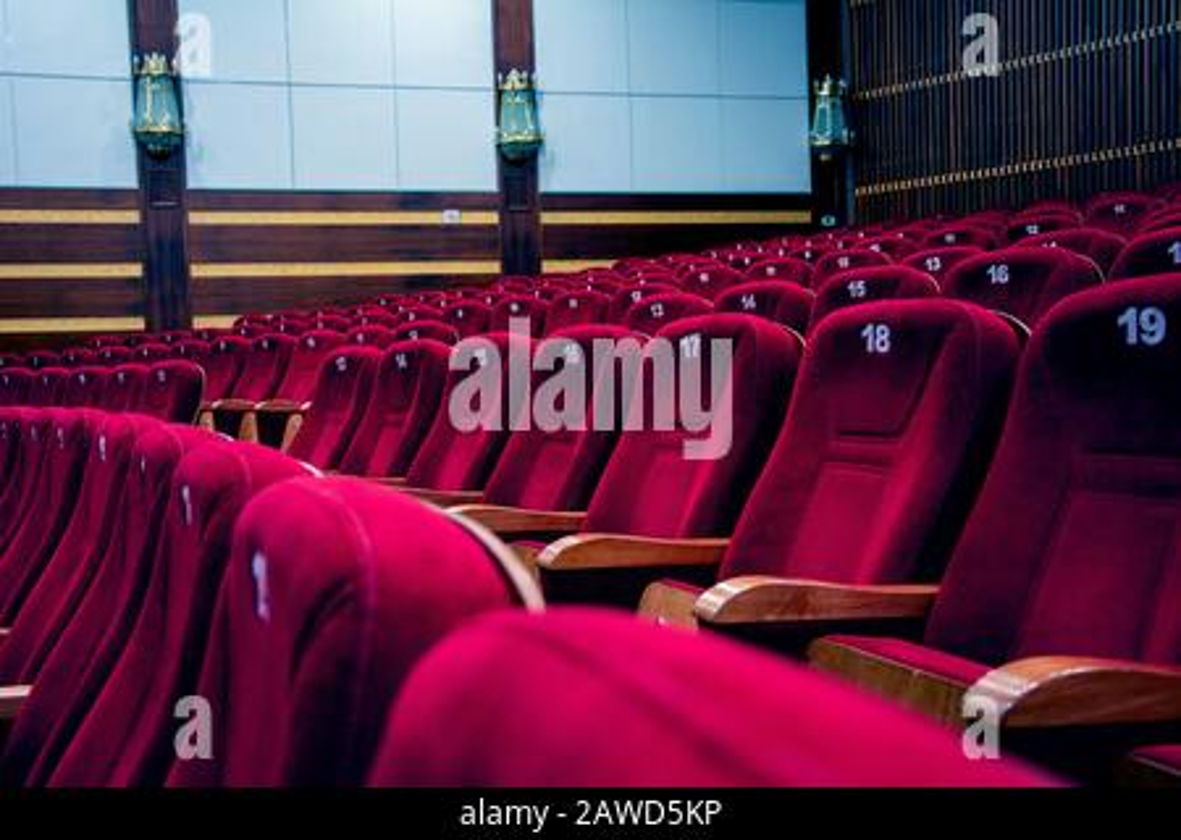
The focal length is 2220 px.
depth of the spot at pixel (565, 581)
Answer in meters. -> About 3.946 meters from the camera.
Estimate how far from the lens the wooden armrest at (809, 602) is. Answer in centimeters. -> 338.5 centimeters.
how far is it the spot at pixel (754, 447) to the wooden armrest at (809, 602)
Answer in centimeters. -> Close to 76.8 centimeters.
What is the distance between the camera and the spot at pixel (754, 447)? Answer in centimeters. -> 411.8 centimeters from the camera.
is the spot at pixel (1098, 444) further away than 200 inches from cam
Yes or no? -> no
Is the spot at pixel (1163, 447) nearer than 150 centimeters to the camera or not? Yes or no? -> no
